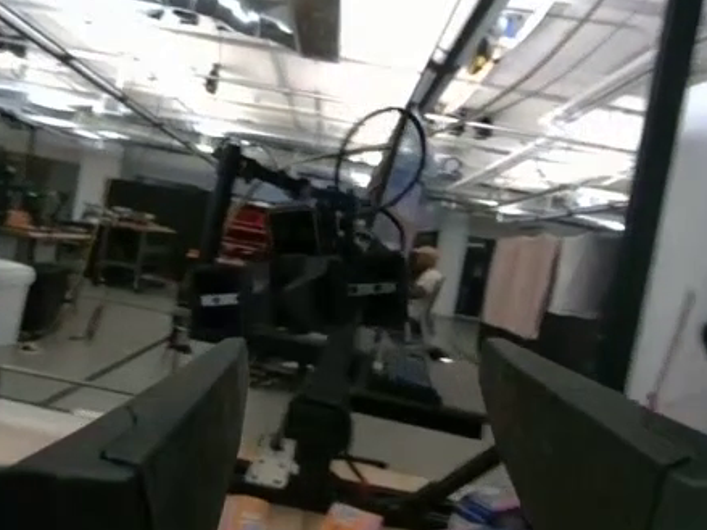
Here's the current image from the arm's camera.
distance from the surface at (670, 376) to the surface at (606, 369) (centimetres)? 405.5 cm.
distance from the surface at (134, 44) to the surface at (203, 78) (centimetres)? 71.2 cm.
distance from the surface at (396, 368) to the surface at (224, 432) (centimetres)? 119.8 cm.
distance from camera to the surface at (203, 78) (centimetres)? 521.7 cm.
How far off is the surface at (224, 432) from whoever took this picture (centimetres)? 8.5 cm.
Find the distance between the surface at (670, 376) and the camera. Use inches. 161.3 in.
